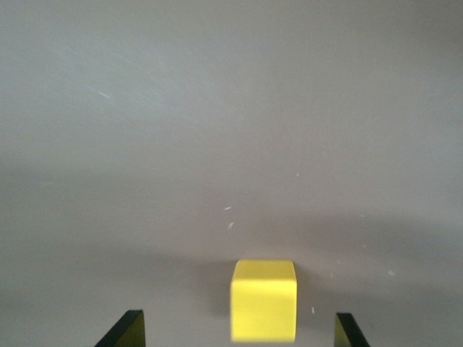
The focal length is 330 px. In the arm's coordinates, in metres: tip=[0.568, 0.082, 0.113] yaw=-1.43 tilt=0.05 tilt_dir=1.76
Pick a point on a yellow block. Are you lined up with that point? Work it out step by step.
Yellow block: pixel (264, 284)
Going straight down, the gripper lands at: (257, 253)
Gap right in the image ≈ 0.009 m
Gap up in the image ≈ -0.007 m
Image right, in the arm's axes = (cos(yaw), sin(yaw)) = (cos(-1.43), sin(-1.43)) = (0.140, -0.990)
Image up, in the arm's axes = (-sin(yaw), cos(yaw)) = (0.990, 0.140)
Move = gap right × image right + gap up × image up = 0.009 × (0.140, -0.990) + (-0.007) × (0.990, 0.140) = (-0.006, -0.010) m
Target = tip + move = (0.568, 0.082) + (-0.006, -0.010) = (0.562, 0.072) m
Distance to move = √((-0.006)² + (-0.010)²) = 0.012 m
Lined up (within 0.02 m)? 0.012 < 0.02, so yes
